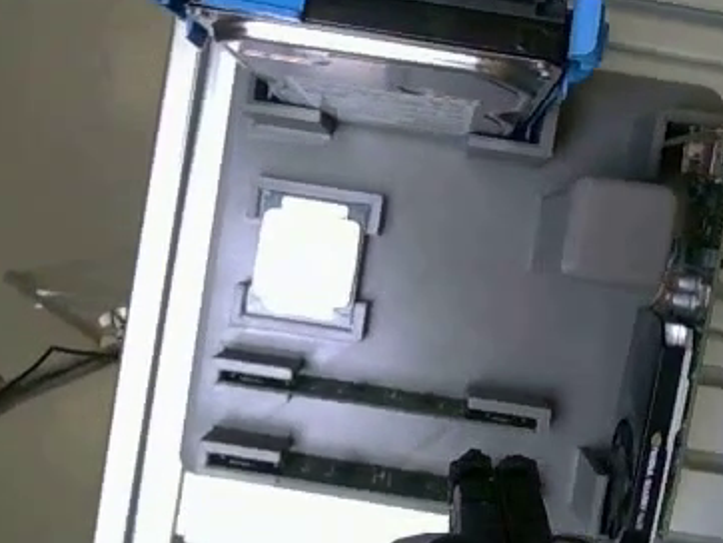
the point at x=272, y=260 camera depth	34.0 cm.
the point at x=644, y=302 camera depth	33.6 cm.
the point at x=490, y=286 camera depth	34.5 cm.
